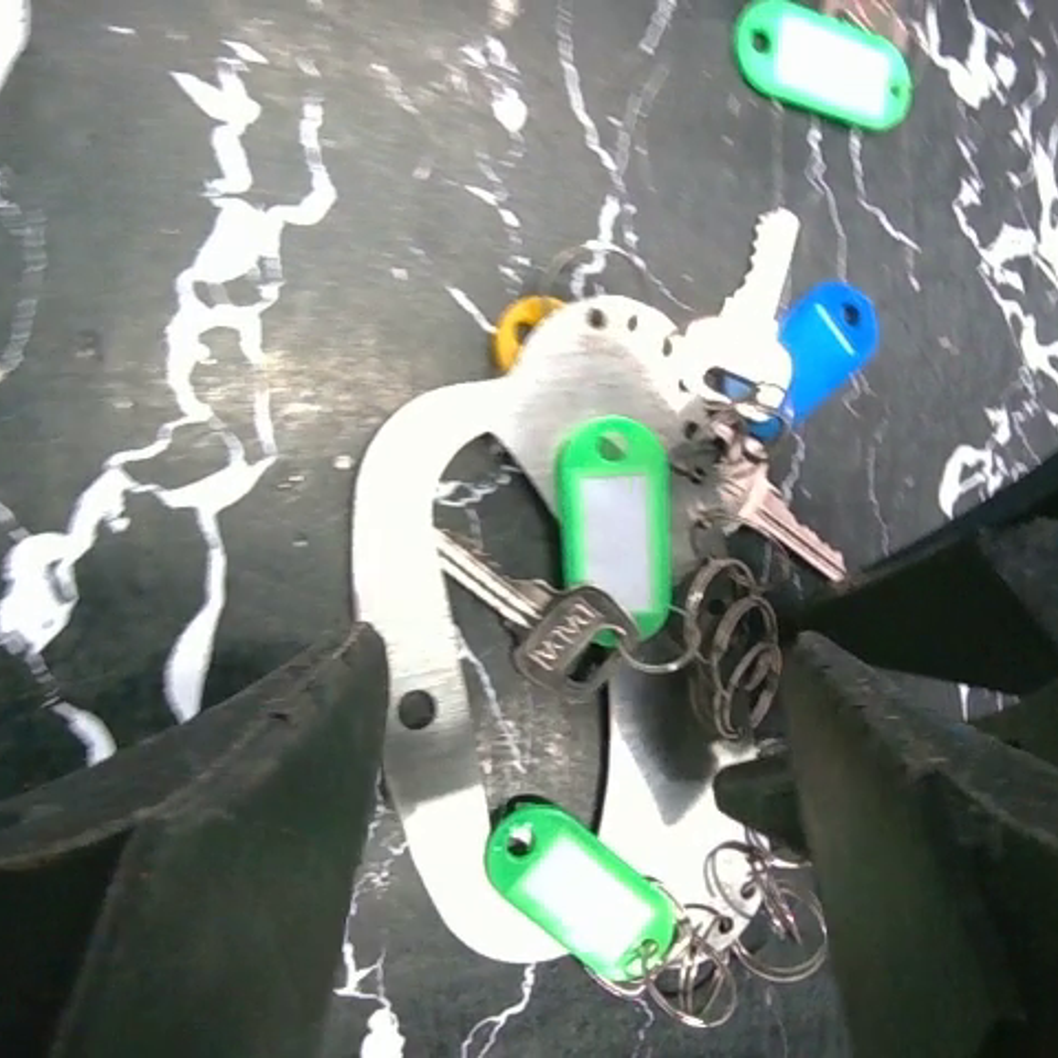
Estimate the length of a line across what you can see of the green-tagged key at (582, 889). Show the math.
Actual size ≈ 2.1 cm
Endpoints: (547, 932), (612, 854)
Size in the image = sqrt((612 - 547)^2 + (932 - 854)^2) = 102 px
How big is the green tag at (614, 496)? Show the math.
Actual size ≈ 3.8 cm
Endpoints: (614, 417), (614, 600)
Size in the image = 600 - 417 = 183 px
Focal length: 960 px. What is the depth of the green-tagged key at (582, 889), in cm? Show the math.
Distance = focal length * actual size / size in the image = 960 * 2.1 / 102 = 19.8 cm
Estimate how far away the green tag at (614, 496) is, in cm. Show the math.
Distance = focal length * actual size / size in the image = 960 * 3.8 / 183 = 19.9 cm
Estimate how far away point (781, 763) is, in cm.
18.3
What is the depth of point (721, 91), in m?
0.221
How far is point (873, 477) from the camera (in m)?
0.242
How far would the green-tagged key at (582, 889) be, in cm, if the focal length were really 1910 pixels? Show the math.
Distance = focal length * actual size / size in the image = 1910 * 2.1 / 102 = 39.3 cm
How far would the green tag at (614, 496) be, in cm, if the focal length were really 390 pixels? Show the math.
Distance = focal length * actual size / size in the image = 390 * 3.8 / 183 = 8.1 cm
